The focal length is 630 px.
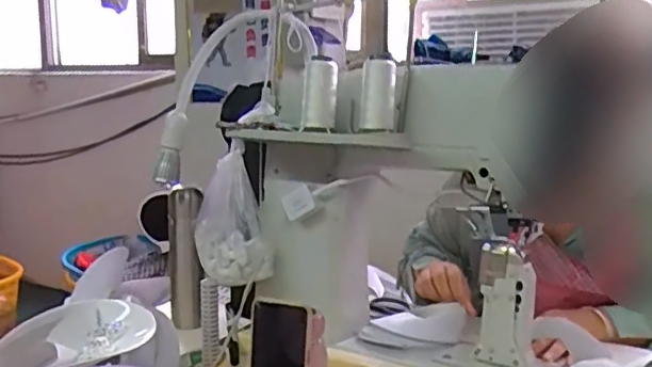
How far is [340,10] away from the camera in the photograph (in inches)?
82.81

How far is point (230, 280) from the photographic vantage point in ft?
3.175

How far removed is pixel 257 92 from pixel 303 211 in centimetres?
19.6

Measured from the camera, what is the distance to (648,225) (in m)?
1.162

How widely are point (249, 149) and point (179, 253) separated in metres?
0.225

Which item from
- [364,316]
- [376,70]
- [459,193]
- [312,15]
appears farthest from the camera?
[312,15]

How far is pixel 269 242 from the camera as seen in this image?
0.970m

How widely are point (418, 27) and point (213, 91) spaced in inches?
34.88

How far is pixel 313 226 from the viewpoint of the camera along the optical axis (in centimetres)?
97.2

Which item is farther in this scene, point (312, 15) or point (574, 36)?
point (312, 15)

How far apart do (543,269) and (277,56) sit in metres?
0.602

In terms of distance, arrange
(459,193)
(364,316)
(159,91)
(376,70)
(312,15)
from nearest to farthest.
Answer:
(376,70), (459,193), (364,316), (312,15), (159,91)

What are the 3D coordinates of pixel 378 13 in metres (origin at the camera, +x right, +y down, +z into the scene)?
(0.208, -0.669, 2.469)

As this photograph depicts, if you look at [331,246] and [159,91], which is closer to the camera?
[331,246]

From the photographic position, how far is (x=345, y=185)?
0.959m

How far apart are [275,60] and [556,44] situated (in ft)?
1.495

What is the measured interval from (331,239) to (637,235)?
589mm

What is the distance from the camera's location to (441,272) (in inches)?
40.61

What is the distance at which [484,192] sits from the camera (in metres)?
0.888

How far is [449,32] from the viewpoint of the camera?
241.1cm

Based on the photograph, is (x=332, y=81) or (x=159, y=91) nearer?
(x=332, y=81)

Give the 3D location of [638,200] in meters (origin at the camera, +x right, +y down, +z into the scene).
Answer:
(0.570, 0.030, 1.142)

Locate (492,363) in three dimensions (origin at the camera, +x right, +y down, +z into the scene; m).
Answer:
(0.238, 0.256, 0.894)
